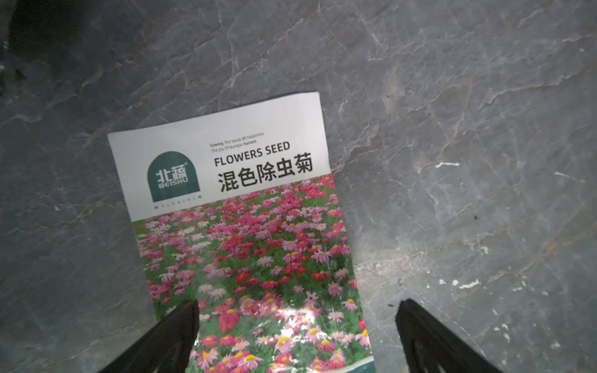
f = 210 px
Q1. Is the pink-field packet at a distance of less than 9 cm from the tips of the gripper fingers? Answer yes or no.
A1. yes

